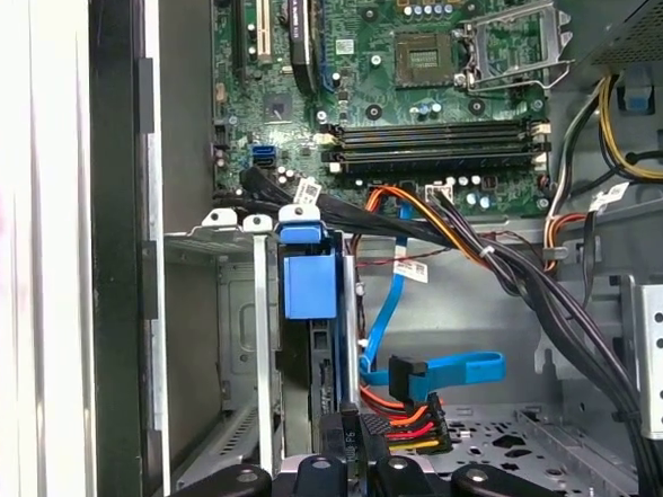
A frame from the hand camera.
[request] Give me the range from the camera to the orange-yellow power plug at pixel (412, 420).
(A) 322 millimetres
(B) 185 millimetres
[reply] (B) 185 millimetres
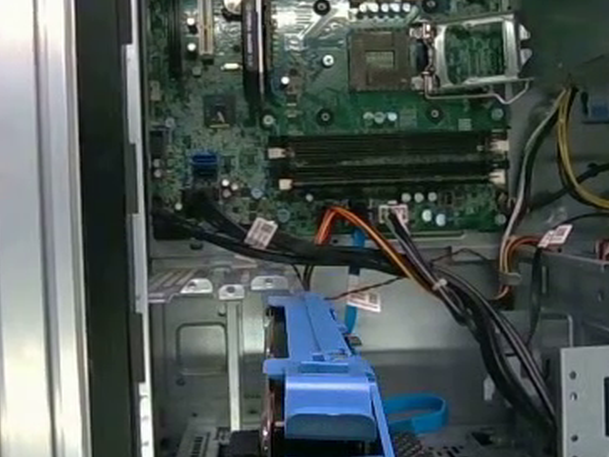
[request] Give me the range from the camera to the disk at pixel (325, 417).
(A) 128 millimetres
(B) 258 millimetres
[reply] (A) 128 millimetres
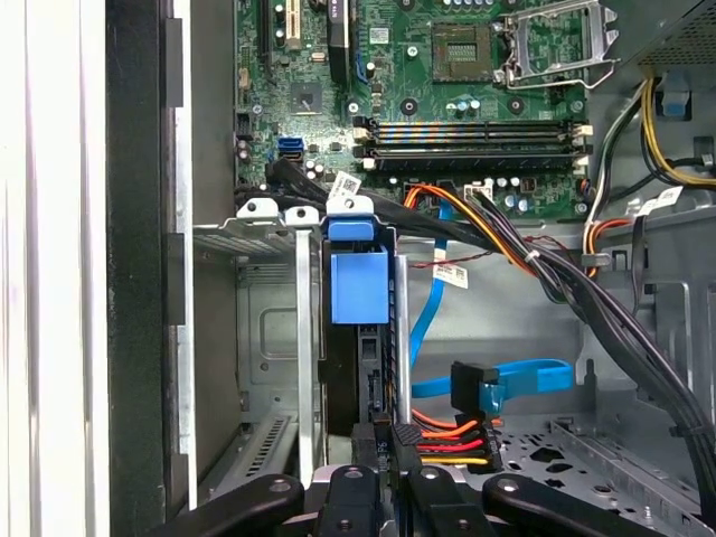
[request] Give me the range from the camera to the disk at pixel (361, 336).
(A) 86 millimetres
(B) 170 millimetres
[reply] (B) 170 millimetres
